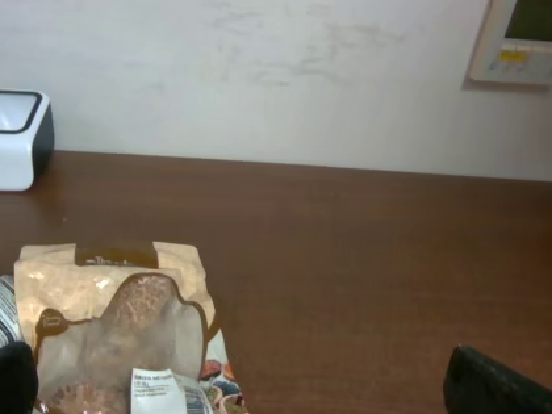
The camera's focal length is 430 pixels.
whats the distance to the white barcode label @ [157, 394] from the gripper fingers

6.9in

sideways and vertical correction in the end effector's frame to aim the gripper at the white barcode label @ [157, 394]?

left: 1.9in, down: 5.1in

